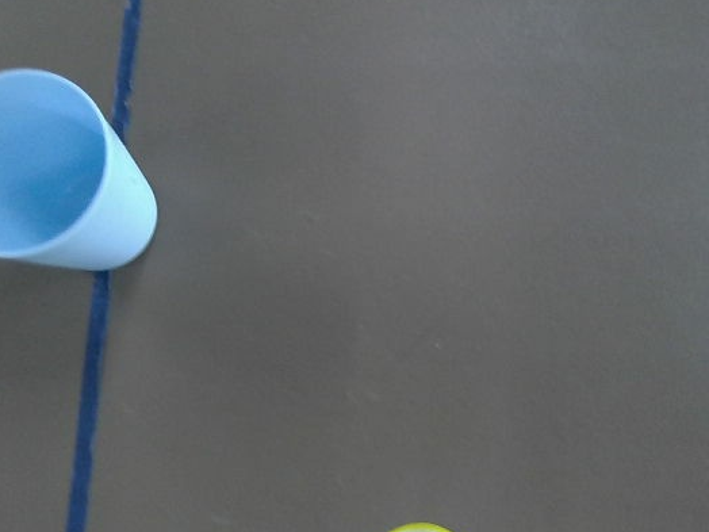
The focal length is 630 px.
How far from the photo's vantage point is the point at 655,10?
0.342 metres

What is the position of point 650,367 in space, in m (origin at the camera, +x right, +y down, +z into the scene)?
(0.146, 0.050, 0.305)

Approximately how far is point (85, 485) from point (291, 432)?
0.103 meters

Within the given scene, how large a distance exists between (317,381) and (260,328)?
0.039 metres

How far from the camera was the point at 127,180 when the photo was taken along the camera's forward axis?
27.7cm

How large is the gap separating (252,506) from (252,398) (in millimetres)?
51

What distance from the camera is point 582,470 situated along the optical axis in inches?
11.69

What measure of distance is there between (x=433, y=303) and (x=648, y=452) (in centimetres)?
12.6

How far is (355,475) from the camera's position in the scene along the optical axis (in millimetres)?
301

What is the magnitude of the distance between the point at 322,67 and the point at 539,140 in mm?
122

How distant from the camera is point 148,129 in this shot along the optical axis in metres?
0.339

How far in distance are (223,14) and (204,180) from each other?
96 millimetres

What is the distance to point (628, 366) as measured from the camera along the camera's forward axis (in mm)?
306

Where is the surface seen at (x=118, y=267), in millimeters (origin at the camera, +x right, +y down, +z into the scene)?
(-122, 1, 324)

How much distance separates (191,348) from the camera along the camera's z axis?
0.315 meters

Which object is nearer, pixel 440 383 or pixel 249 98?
pixel 440 383

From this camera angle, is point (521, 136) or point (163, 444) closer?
point (163, 444)

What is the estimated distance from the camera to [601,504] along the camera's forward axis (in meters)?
0.294

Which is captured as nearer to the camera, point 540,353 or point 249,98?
point 540,353

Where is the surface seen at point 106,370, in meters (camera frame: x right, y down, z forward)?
(-0.124, 0.052, 0.314)

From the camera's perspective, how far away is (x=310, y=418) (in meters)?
0.306
